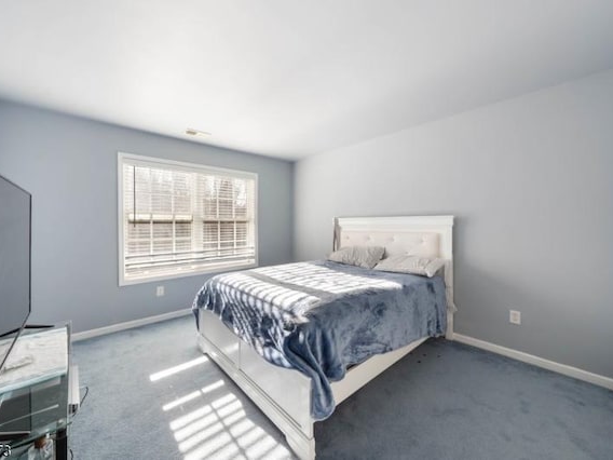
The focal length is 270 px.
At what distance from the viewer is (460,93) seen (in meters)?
2.37

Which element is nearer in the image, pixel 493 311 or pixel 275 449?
pixel 275 449

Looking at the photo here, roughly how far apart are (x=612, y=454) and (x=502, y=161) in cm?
211

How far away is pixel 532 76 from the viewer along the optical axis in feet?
6.96

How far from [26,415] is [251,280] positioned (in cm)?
143

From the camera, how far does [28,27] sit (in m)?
1.50

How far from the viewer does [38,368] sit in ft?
3.85

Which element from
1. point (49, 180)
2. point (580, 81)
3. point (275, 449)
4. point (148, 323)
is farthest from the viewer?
point (148, 323)

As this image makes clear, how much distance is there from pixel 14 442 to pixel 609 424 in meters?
2.90

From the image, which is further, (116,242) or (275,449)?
(116,242)

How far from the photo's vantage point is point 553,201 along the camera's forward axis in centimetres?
229

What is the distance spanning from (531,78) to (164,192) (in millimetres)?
3814

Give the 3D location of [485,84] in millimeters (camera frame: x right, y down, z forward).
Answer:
(1452, -1185, 2236)

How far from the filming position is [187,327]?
3060mm

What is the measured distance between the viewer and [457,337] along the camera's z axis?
2822 mm

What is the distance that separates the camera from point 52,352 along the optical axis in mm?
1320

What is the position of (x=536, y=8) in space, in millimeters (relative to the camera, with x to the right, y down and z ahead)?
(1221, -1179, 1466)

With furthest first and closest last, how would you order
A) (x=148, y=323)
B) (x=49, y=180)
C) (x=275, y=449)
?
(x=148, y=323), (x=49, y=180), (x=275, y=449)

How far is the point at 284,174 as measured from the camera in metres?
4.60

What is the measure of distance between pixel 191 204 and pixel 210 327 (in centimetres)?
188

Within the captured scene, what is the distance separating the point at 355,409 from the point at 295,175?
366 centimetres

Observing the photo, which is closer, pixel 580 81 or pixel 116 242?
pixel 580 81

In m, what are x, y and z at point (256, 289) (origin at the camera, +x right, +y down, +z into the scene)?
(-0.38, 0.44, 1.96)
